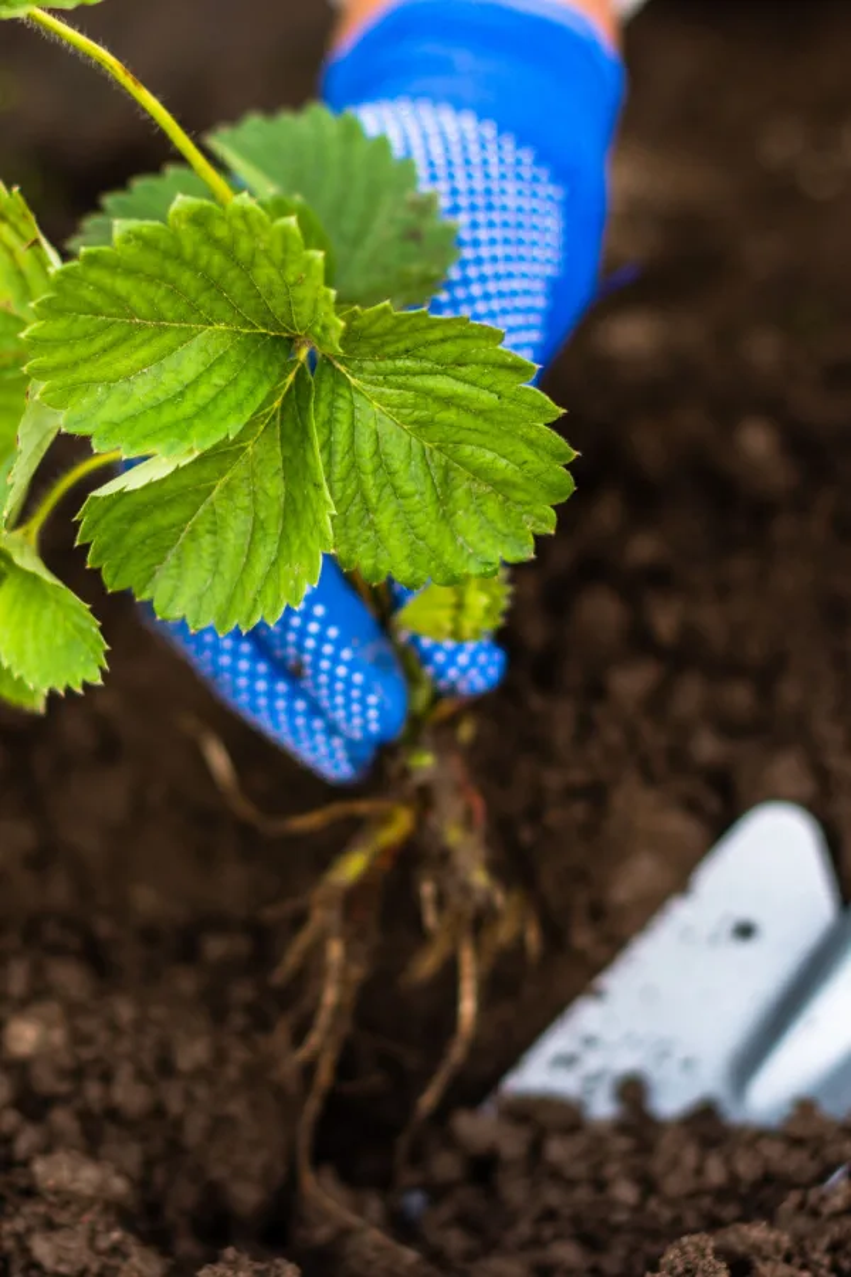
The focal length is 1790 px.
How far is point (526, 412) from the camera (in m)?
0.350
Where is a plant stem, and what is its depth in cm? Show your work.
Pixel: (138, 97)
Edge pixels: (30, 9), (233, 193)
Span in pixels = √((233 - 30)² + (193 - 9)²) = 274 px
True span ≈ 5.1 cm
Depth = focal length × true span / span in pixels = 1790 × 5.1 / 274 = 33.3 cm
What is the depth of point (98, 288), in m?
0.333
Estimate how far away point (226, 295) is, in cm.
34.2
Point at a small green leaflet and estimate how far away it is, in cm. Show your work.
Pixel: (179, 327)
Edge pixels: (43, 397), (321, 256)
Span in pixels = √((321 - 43)² + (397 - 256)²) = 312 px
True span ≈ 5.9 cm
Depth = focal length × true span / span in pixels = 1790 × 5.9 / 312 = 33.8 cm
